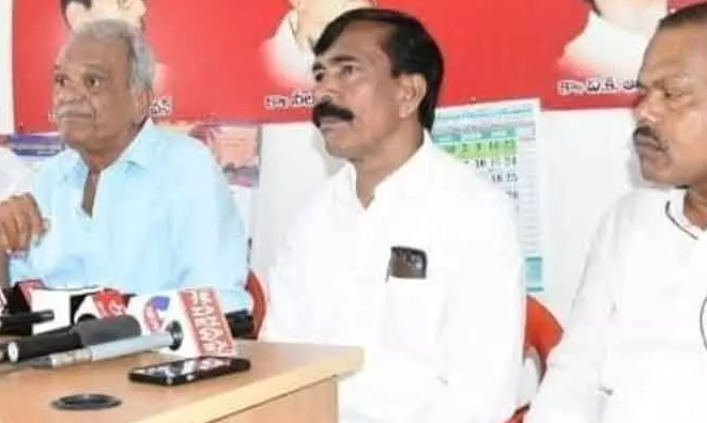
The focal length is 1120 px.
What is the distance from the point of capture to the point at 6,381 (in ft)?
4.99

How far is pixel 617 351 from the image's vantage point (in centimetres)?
197

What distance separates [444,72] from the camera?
2.79 m

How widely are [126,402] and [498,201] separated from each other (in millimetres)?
972

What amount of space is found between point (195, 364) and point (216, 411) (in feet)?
0.41

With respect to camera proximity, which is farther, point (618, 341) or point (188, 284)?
point (188, 284)

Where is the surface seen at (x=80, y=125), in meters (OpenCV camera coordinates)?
(-0.63, -0.20, 2.56)

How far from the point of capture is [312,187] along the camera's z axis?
3.13 m

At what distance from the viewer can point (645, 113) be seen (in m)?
1.89

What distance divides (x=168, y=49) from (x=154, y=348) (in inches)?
68.0

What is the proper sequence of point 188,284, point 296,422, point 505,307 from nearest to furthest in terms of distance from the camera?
point 296,422 < point 505,307 < point 188,284

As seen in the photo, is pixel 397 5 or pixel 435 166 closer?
pixel 435 166

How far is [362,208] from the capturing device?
90.3 inches

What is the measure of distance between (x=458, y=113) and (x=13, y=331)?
1388 mm

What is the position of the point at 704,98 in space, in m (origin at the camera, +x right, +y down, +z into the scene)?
(0.56, -0.18, 1.84)

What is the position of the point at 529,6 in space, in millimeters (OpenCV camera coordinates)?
(427, -498, 2747)

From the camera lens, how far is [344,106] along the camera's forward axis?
2267 millimetres

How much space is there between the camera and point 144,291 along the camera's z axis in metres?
2.54

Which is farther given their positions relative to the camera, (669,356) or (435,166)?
(435,166)

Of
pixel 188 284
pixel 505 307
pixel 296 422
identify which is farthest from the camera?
pixel 188 284

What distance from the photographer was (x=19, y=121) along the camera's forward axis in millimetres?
3568

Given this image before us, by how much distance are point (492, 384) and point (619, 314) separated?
258mm

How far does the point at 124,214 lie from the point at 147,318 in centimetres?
86
